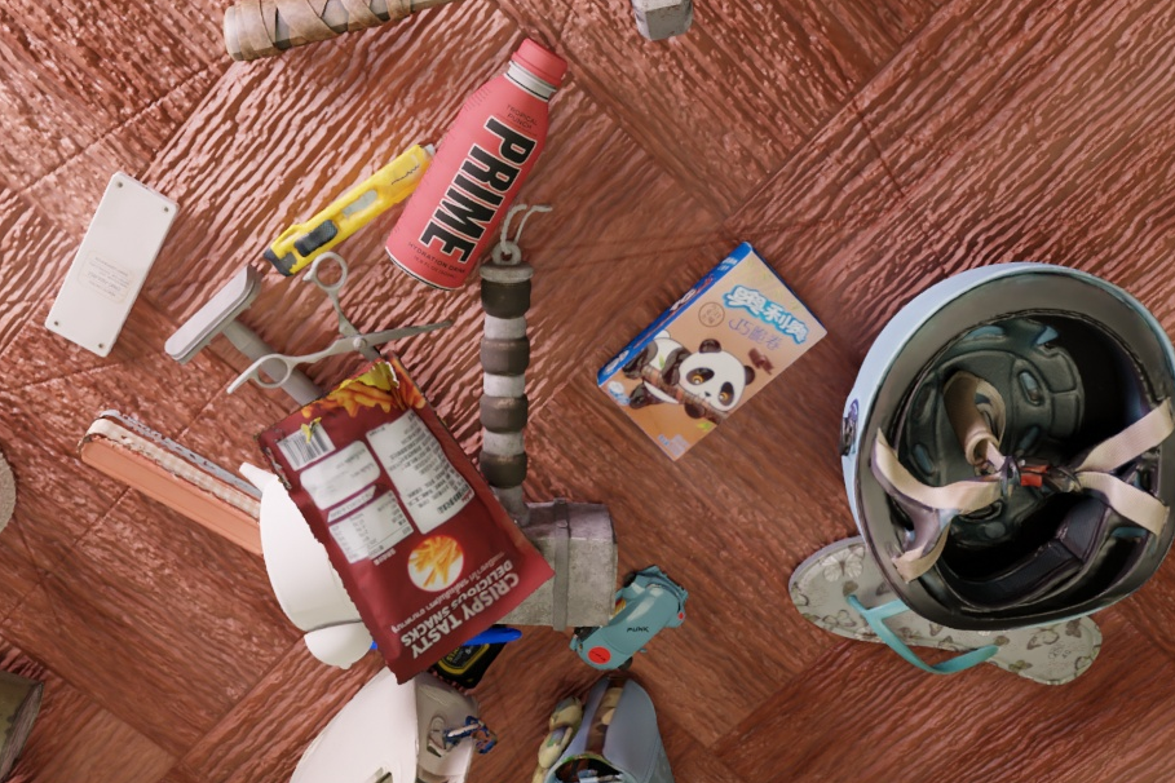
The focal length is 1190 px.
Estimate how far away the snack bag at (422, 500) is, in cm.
83.7
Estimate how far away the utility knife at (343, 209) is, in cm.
85.9
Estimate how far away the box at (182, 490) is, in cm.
93.3
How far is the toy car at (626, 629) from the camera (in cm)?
98.5
